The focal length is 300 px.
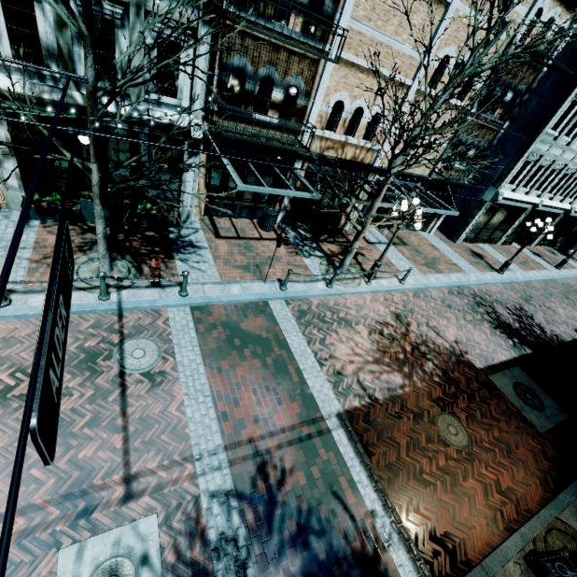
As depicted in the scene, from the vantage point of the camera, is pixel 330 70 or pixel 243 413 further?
pixel 330 70

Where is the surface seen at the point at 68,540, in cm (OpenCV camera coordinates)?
(-335, 383, 454)

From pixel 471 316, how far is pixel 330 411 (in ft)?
30.7

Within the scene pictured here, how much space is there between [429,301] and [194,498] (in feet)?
37.9

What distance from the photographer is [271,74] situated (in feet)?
32.0

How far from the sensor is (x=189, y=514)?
17.1 feet

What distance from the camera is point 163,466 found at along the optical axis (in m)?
5.62

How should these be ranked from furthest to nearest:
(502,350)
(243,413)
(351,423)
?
1. (502,350)
2. (351,423)
3. (243,413)

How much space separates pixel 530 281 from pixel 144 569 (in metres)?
23.0

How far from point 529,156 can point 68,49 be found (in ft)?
67.9

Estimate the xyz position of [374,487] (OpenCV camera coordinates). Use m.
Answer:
(1.87, 4.33, 6.50)

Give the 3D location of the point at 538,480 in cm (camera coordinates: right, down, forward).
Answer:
(661, 508, 793)

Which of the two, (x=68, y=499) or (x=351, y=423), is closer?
(x=68, y=499)

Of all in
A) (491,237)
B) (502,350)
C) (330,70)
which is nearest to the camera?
(330,70)

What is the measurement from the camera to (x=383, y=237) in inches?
652

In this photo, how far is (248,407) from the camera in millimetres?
6986

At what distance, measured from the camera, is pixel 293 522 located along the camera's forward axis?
5.58 metres

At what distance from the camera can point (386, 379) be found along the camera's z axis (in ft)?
29.4

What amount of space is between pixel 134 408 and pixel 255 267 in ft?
20.0

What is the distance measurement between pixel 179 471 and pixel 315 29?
41.7ft

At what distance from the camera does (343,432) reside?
7.24m

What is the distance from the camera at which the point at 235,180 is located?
889 cm

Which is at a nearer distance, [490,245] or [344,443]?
[344,443]
